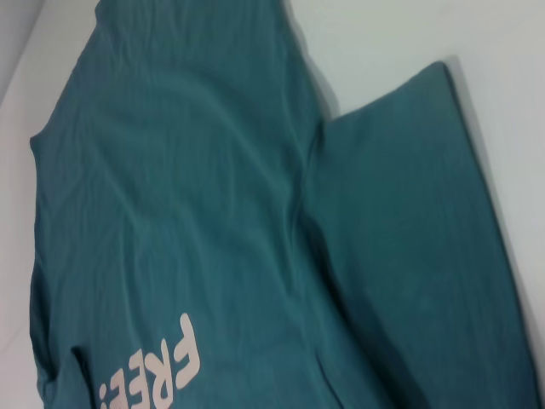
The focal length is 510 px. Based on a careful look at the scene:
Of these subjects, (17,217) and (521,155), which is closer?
(521,155)

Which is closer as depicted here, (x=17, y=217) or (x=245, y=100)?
(x=245, y=100)

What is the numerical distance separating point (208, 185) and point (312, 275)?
5.73 inches

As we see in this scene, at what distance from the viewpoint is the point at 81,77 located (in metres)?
0.691

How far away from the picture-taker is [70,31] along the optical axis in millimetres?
790

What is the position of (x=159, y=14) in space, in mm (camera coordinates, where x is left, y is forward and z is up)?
(119, 527, 194)

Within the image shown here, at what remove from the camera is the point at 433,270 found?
22.9 centimetres

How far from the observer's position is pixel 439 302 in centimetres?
22.5

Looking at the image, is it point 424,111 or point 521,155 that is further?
point 424,111

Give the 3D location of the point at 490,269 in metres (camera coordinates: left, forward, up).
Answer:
(-0.086, 0.210, -0.026)

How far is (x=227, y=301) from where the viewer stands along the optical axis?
347 millimetres

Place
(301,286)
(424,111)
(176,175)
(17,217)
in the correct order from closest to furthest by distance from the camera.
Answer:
(424,111), (301,286), (176,175), (17,217)

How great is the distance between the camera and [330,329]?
0.260m

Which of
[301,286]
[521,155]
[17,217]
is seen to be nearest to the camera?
[521,155]

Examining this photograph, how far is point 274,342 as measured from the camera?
30.3 cm

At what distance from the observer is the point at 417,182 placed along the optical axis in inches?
9.59

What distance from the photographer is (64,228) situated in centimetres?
64.5

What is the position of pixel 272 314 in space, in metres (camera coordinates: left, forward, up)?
(0.003, 0.308, -0.065)

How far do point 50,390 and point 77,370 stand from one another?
0.217 ft

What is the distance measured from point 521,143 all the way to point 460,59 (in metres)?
0.054

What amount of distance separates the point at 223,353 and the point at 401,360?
0.143 m

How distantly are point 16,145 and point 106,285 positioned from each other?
0.565 meters

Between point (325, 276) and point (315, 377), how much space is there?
0.052m
